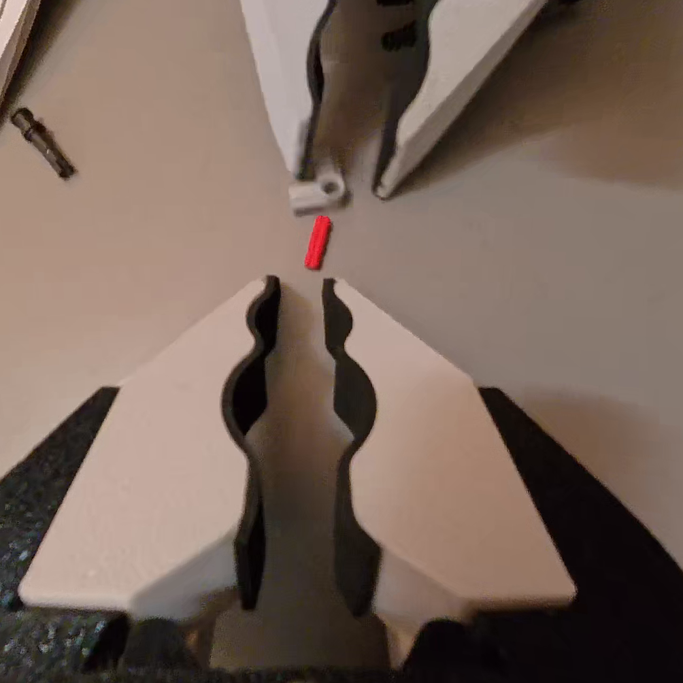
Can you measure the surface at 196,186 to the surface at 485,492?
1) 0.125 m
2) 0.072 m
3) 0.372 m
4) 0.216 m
1

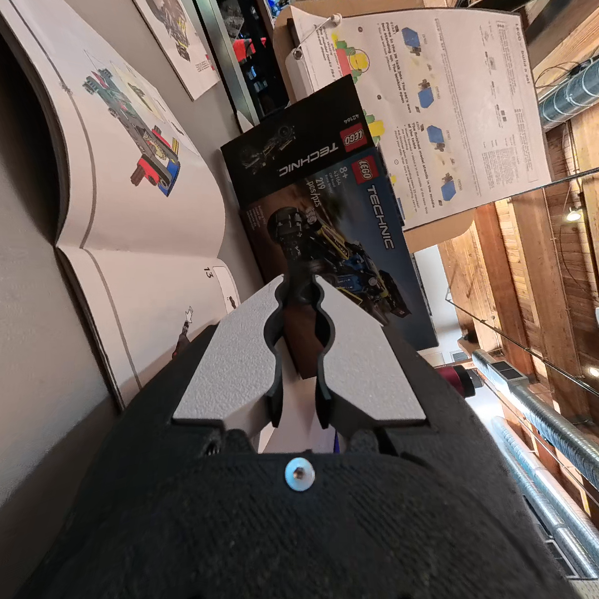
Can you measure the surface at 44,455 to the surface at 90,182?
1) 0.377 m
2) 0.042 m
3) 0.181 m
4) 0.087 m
4

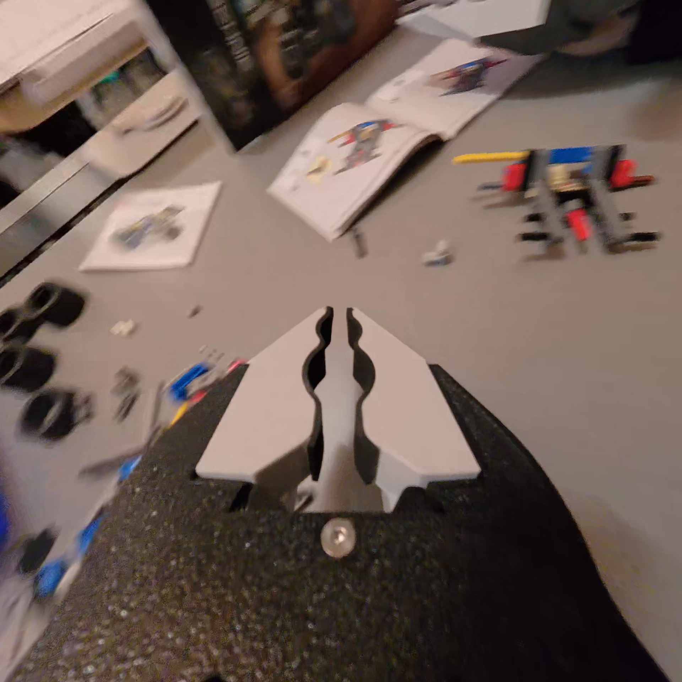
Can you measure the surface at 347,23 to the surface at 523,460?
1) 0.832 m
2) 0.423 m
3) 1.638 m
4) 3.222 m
2

